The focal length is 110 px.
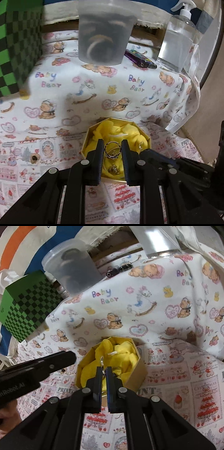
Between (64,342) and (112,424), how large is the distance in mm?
209

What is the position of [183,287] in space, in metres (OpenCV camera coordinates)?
(0.107, -0.075, 0.116)

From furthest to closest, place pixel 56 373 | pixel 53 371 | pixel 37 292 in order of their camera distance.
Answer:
pixel 56 373 → pixel 37 292 → pixel 53 371

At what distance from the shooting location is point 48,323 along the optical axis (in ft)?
0.69

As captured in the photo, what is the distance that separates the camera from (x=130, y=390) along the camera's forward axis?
0.255ft

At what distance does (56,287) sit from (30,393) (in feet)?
1.22

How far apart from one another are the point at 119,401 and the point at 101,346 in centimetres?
14.4

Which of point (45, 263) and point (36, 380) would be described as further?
point (45, 263)

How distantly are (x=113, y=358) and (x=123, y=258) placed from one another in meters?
0.22

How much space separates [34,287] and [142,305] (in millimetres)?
254

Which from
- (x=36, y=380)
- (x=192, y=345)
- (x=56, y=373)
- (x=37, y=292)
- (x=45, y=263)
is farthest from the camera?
(x=56, y=373)

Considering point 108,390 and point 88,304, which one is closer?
point 108,390

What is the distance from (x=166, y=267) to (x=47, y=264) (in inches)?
7.41

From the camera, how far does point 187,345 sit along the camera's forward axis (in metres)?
0.16

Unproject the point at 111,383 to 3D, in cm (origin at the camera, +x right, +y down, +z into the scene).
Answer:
(0.0, 4.0, 8.8)

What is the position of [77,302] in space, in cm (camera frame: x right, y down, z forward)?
(-5.7, -6.1, 16.5)

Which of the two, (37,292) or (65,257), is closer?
(65,257)

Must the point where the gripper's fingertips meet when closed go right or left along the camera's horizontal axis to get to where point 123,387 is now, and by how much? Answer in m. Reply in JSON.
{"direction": "right", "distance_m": 0.019}

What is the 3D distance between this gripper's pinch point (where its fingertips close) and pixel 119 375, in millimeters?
37

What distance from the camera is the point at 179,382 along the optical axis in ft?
0.40

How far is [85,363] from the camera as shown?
208mm

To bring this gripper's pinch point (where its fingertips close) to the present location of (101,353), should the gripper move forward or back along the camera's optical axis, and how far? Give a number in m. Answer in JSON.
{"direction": "forward", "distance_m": 0.078}

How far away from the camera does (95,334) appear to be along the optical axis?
0.21m

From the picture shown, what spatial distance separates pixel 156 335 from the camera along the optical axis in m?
0.19

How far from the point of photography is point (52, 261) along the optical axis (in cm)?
12.5

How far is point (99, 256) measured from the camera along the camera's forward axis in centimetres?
21.6

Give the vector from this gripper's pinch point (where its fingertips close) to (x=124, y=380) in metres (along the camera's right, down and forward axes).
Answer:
(0.026, 0.015, 0.004)
